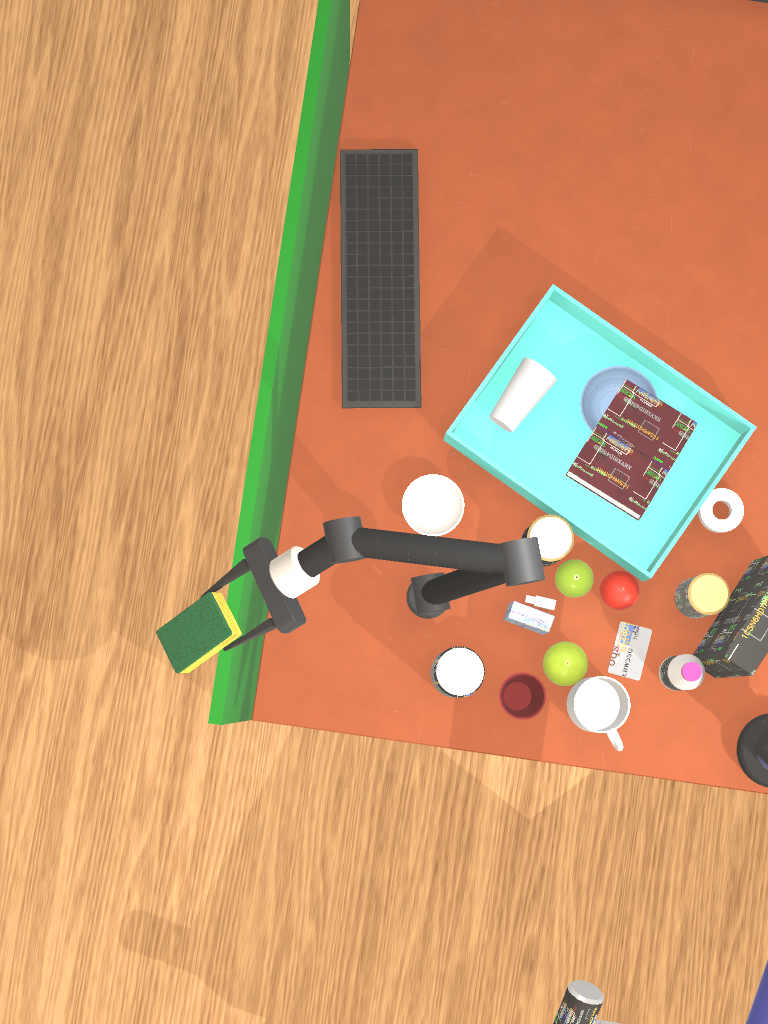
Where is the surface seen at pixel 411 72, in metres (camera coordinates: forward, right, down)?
(2.957, 0.046, -0.738)

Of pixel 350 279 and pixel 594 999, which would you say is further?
pixel 350 279

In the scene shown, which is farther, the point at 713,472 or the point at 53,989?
the point at 53,989

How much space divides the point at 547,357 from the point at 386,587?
464mm

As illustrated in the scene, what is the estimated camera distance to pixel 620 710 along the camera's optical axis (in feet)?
9.289

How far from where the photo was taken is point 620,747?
277.1 centimetres

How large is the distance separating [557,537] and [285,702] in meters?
0.512

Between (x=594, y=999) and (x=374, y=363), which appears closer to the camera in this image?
(x=594, y=999)

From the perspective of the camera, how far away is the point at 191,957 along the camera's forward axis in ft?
11.756

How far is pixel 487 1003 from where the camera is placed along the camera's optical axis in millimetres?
3586

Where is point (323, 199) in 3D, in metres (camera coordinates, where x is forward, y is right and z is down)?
(3.349, -0.115, -0.594)

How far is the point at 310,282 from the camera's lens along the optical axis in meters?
3.313

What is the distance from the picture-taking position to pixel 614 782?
3.640 m

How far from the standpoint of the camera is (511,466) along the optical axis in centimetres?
288.5

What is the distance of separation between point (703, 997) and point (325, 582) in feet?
4.484

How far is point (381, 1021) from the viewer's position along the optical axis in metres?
3.578

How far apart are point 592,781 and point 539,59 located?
149.1 centimetres

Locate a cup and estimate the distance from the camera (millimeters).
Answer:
[522, 696], 2844 millimeters
